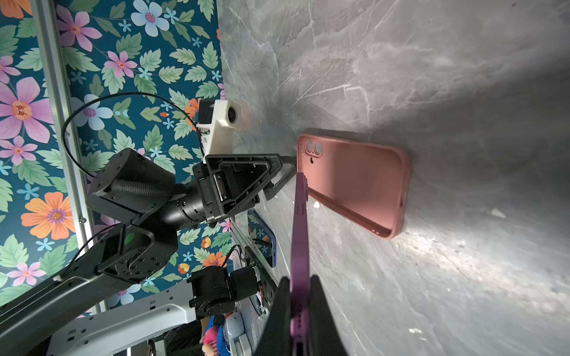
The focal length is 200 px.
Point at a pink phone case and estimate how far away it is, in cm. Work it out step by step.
Location: (357, 174)
Opposite edges: (344, 216), (356, 142)
Size in pixels = sqrt((356 - 344)^2 + (216 - 142)^2) = 75 px
True size ≈ 7.5 cm
Distance = focal length * true size / size in pixels = 200 * 7.5 / 75 = 20.0 cm
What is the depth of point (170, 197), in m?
0.26
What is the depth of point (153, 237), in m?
0.25
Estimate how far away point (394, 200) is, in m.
0.17
